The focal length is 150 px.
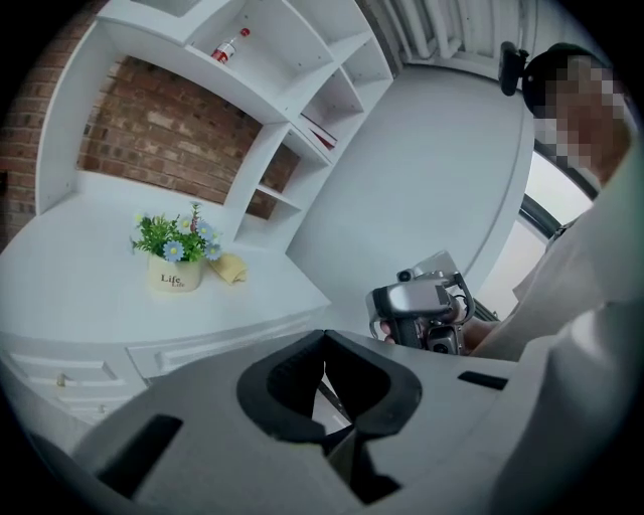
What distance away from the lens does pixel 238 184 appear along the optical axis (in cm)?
57.1

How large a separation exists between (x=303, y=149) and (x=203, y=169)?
0.476 m

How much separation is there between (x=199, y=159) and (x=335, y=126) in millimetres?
686

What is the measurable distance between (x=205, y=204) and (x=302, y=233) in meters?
0.647

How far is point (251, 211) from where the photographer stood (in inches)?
32.72

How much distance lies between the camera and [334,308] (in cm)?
90.4

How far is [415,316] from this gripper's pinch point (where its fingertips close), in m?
0.084

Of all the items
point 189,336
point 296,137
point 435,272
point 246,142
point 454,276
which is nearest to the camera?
point 454,276

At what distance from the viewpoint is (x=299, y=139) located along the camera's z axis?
50.3 centimetres

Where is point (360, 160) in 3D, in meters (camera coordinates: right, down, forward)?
(0.252, -0.639, 0.897)

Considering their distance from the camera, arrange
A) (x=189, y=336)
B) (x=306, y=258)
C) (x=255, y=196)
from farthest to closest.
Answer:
(x=306, y=258) > (x=255, y=196) > (x=189, y=336)

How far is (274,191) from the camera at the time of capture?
58.1cm

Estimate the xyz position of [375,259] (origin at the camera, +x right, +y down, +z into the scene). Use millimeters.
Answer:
(292, 16, 810)

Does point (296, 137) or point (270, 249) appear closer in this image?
point (296, 137)

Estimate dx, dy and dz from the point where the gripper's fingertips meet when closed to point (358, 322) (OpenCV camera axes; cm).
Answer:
(19.7, 32.8, 70.8)

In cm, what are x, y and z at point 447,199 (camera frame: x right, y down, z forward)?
(65.0, -29.6, 63.6)

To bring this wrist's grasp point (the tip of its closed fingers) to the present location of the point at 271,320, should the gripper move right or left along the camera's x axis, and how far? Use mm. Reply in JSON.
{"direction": "left", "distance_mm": 142}

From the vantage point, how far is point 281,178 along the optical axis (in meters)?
0.828

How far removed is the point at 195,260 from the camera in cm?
27.4

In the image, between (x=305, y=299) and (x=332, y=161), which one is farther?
(x=332, y=161)

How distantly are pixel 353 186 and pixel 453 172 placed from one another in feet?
1.955

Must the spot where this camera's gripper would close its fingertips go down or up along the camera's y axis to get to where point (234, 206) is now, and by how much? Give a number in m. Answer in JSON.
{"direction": "up", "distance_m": 0.259}

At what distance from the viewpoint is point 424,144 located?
2.265 feet

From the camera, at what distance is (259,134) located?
0.544m

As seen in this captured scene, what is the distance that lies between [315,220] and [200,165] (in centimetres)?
74.5

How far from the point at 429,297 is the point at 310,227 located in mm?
982

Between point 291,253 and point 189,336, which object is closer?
point 189,336
